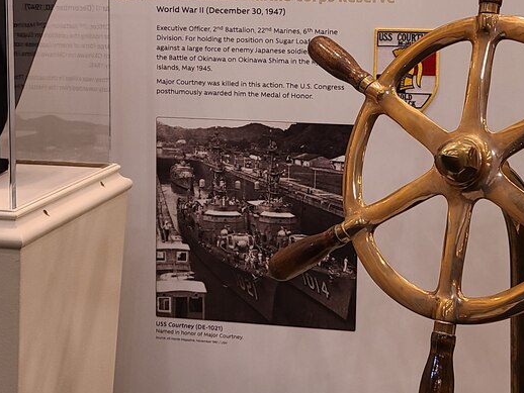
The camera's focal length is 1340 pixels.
The photo places the spot at pixel (225,214) at a depth of six feet.
From the viewpoint of this photo, the black and white ship photograph at (250,222) is six feet away.
From the spot at pixel (116,18) to the black and white ship photograph at (250,222) it is one foot.
From the viewpoint of this photo, the spot at pixel (116,18) is six feet away.
The z-distance from the camera to the spot at pixel (366,321) is six feet.
By my estimate, the spot at pixel (263,213) is six feet from the camera.
